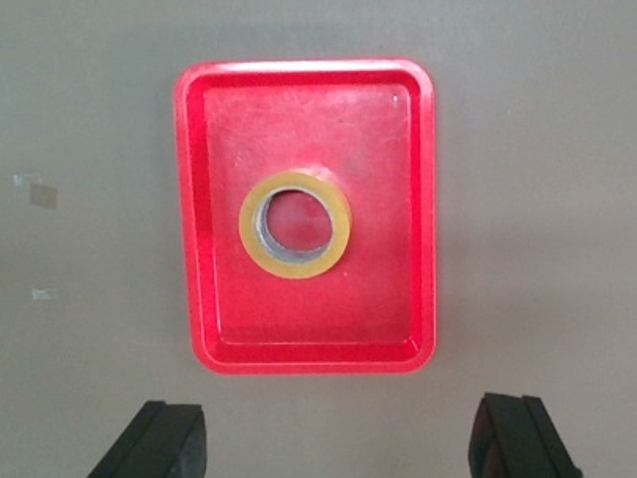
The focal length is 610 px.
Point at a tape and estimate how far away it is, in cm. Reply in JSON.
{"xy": [288, 263], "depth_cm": 62.6}
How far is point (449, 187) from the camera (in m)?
0.654
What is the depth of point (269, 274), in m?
0.674
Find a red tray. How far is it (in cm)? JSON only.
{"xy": [305, 156], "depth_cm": 65.2}
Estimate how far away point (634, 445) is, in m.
0.697
